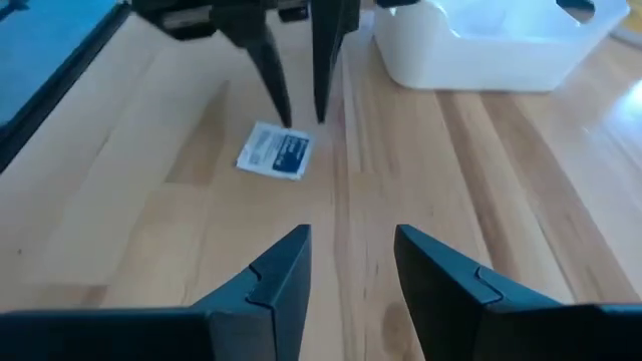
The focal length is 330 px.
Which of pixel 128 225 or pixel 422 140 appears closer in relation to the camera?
pixel 128 225

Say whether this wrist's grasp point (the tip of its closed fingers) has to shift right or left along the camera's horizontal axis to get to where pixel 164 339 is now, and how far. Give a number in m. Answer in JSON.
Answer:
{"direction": "left", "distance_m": 0.029}

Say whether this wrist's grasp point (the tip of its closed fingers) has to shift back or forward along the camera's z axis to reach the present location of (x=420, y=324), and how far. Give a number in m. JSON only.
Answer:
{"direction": "back", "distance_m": 0.024}

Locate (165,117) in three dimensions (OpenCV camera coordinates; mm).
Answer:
(-128, -51, 255)

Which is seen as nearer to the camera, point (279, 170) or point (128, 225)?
point (128, 225)

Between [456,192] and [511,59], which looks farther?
[511,59]

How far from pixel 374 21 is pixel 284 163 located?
0.217m

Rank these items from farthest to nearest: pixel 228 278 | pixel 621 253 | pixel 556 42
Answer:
pixel 556 42
pixel 621 253
pixel 228 278

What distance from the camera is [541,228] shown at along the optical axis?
224 mm

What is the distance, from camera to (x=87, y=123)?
24.4cm

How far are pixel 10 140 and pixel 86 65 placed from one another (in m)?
0.097

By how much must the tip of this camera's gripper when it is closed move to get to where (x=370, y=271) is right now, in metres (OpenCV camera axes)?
(0.015, 0.034, 0.084)

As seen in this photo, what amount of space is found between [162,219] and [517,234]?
232mm

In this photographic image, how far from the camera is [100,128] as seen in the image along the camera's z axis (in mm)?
242

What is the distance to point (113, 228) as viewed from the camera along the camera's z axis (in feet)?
0.637

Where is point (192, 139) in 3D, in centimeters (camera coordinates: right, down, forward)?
(-10.2, -3.2, 24.3)

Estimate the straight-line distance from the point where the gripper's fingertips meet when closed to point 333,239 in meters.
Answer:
0.096

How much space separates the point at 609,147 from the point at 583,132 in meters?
0.023

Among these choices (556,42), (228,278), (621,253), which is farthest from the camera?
(556,42)

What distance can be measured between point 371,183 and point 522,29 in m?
0.296

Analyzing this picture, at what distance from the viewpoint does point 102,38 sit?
0.314m

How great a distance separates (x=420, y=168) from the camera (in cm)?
24.7

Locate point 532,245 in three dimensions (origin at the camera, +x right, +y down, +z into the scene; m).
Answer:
(0.135, 0.042, 0.214)

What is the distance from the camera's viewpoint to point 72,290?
0.559 ft

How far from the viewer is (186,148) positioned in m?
0.237

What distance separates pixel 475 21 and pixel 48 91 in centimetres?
44.4

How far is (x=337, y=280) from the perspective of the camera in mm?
188
